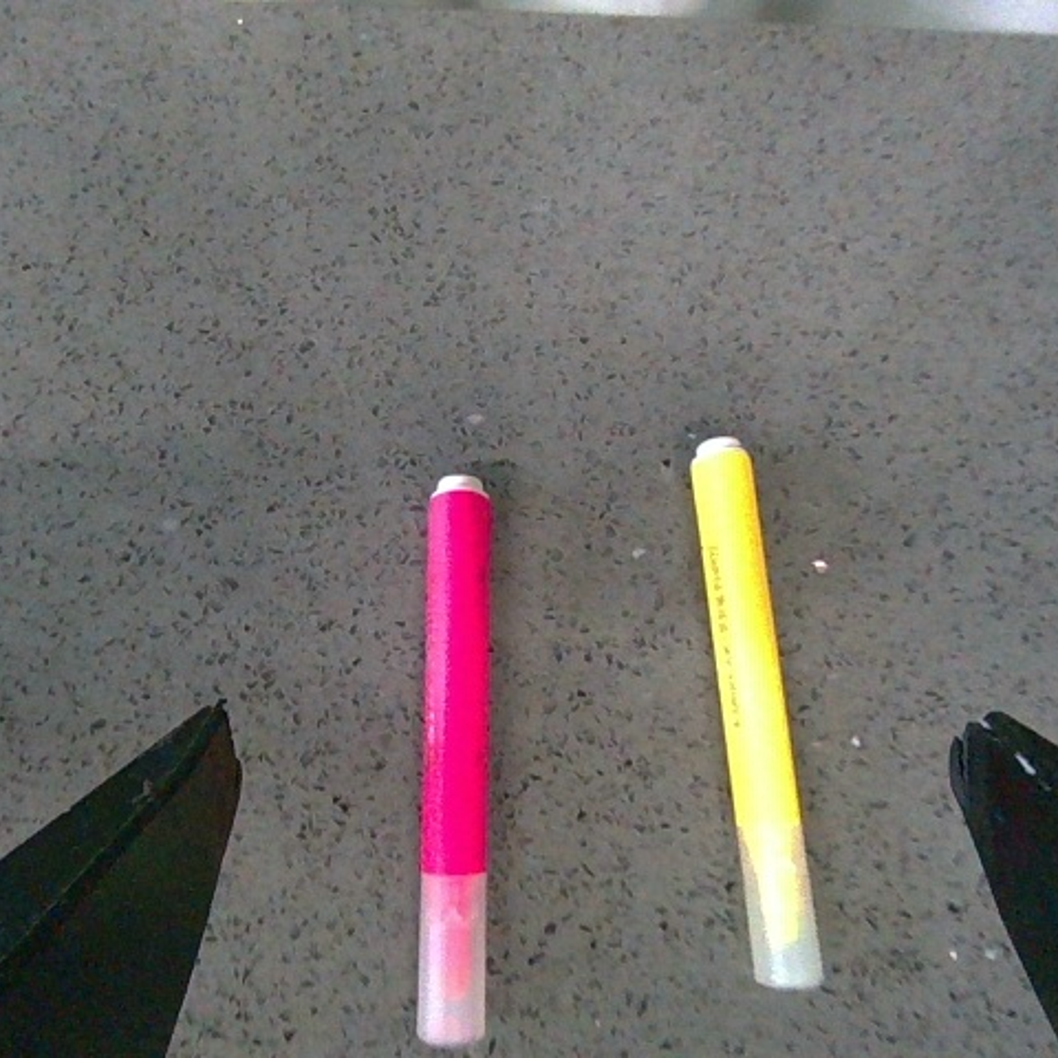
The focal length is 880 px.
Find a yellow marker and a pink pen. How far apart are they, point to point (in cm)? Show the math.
Yellow marker: at (724, 490), depth ≈ 21.9 cm
Pink pen: at (459, 508), depth ≈ 21.8 cm
Gap across the image ≈ 6.6 cm
Depth gap = 21.9 - 21.8 = 0.1 cm
Distance = √(gap across the image² + depth gap²) = √(6.6² + 0.1²) = 6.6 cm
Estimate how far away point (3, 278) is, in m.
0.253
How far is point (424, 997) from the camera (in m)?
0.196
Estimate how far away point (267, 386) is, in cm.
24.3
